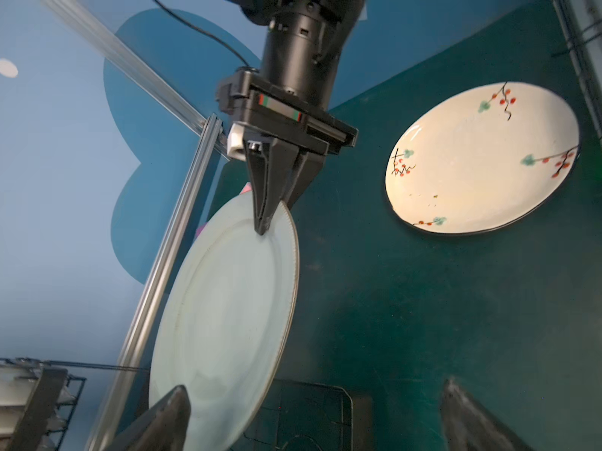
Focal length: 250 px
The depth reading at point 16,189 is 45.1 cm.
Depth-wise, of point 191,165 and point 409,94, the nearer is point 409,94.
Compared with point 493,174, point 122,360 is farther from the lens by 16.4 cm.
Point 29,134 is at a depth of 48.0 cm.
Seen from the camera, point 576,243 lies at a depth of 22.9 cm.
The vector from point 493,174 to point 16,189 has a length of 71.9 cm.
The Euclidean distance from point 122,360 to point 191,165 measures 42.3 cm.
